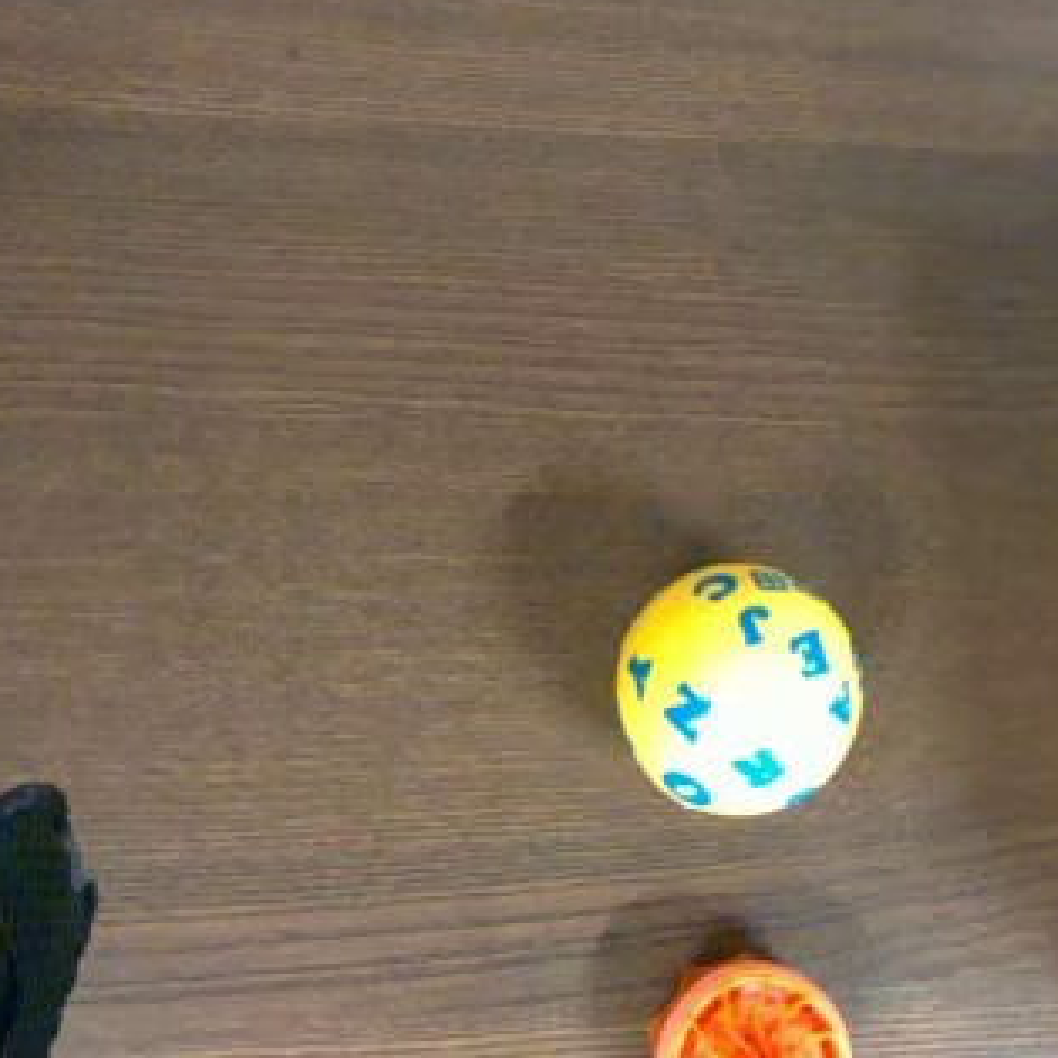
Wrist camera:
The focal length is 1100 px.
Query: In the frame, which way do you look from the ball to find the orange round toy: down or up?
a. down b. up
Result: a. down
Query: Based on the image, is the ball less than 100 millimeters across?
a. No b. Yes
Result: b. Yes
